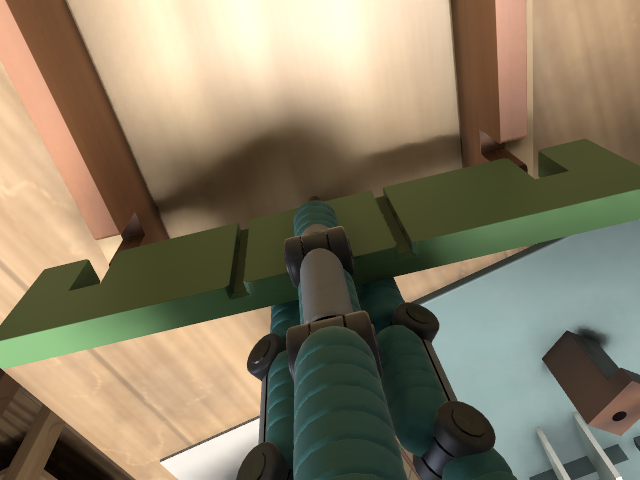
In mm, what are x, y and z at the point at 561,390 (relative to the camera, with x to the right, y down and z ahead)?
(194, 121, 385)

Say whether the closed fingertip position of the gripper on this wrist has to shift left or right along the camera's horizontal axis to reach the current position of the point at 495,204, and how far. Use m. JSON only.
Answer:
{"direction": "right", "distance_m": 0.060}

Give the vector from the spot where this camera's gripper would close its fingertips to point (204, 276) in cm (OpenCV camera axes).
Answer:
(-4.5, 0.0, -0.2)

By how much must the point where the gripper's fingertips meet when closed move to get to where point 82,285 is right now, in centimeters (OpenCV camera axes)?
(-10.1, 0.6, 2.3)

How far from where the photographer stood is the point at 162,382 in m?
0.358

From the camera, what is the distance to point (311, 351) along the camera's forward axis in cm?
8.9

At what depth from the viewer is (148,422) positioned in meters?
0.377

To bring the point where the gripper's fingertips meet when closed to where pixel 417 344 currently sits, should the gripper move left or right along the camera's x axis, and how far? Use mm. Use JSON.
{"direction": "right", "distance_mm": 26}

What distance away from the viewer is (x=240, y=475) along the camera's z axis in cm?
12.1

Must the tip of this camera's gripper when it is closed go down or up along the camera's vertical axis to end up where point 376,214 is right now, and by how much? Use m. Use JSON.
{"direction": "up", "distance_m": 0.023}

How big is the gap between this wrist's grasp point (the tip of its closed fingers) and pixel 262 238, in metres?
0.032

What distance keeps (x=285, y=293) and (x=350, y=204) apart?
5.2 cm

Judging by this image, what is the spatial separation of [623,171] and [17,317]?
0.227 meters

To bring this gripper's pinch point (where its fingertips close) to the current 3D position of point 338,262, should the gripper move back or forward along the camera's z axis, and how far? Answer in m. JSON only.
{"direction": "back", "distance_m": 0.047}

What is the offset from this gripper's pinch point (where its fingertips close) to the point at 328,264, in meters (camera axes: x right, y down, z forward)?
(-0.001, -0.007, -0.051)

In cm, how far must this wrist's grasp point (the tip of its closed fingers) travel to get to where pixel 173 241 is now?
7.3

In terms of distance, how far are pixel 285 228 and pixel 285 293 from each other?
0.112 ft

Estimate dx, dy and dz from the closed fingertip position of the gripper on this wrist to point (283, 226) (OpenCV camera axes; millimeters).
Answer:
(-18, -19, 19)

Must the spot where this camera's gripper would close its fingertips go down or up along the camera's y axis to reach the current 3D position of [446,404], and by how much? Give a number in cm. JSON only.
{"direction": "down", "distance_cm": 2.8}

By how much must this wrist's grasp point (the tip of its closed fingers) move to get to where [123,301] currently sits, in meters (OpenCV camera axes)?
(-0.073, 0.009, -0.004)
